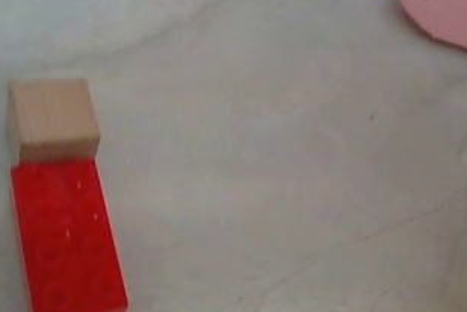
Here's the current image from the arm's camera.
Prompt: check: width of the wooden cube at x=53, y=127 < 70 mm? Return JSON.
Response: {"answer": true}

